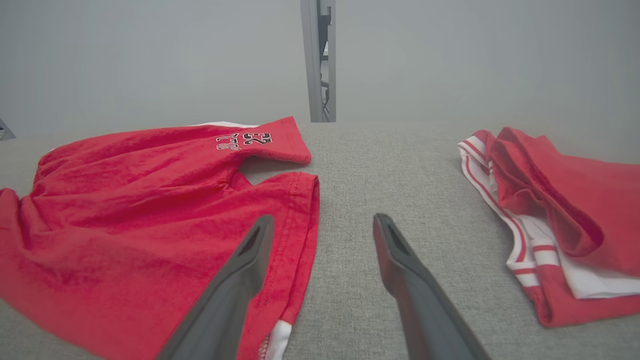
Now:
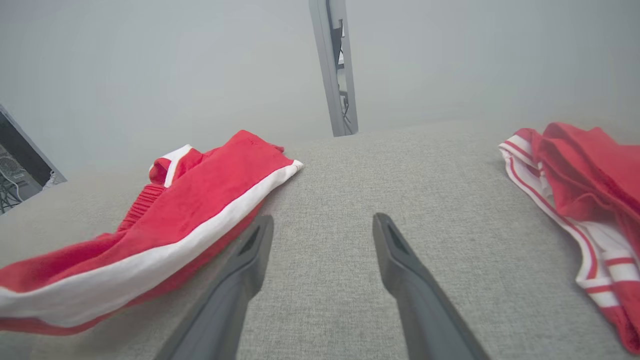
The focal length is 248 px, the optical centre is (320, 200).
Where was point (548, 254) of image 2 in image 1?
[486, 241]
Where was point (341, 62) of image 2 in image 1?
[325, 53]
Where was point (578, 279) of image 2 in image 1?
[508, 262]
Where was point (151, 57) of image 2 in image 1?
[125, 15]
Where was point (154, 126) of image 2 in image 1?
[121, 90]
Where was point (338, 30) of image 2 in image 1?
[325, 17]
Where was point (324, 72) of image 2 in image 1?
[308, 60]
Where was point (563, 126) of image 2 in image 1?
[515, 131]
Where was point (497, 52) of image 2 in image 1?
[471, 64]
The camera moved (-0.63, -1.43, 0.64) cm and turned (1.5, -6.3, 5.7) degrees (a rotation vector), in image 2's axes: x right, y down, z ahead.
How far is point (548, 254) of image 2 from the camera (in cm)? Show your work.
Same point in image 1: (486, 241)
Lens distortion: too large to triangulate
Depth by eye ≈ 15.5 cm
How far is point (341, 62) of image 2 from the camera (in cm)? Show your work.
Same point in image 1: (325, 53)
Lens distortion: small
Without the rotation = (325, 53) rotated by (-1.5, 6.3, -5.7) degrees = (338, 60)
Parallax in x = 338 - 341 = -3 px, too small to triangulate
Depth by eye ≈ 57.5 cm
